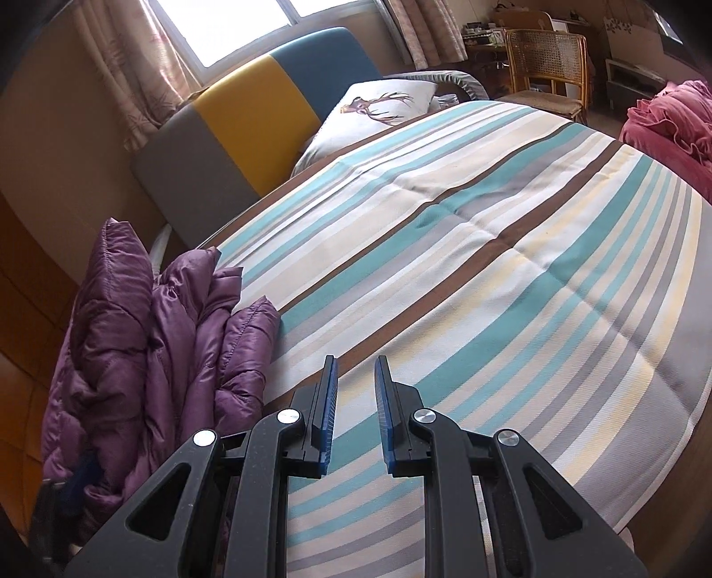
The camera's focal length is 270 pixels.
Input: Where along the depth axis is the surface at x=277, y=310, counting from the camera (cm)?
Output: Its depth is about 23.5 centimetres.
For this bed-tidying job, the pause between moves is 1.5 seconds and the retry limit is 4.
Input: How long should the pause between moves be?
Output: 1.5 seconds
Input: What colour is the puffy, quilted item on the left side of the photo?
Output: Purple
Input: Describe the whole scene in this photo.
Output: A bed with a striped cover fills much of a bedroom, with a puffy folded item on its left side and a white pillow near the headboard. A bright window with curtains is behind it, and a wooden chair stands further back. The dark jaws of a gripper reach in from the bottom of the view.
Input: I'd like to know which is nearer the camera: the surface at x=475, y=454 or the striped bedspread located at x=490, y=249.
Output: The surface at x=475, y=454, by the look of it.
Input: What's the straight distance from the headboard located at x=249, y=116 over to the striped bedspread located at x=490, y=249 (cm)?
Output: The distance is about 102.5 centimetres.
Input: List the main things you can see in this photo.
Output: Bed, striped cover, pillow, headboard, puffy folded item, window, curtains, chair, gripper jaws
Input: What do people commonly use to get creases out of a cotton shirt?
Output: An iron
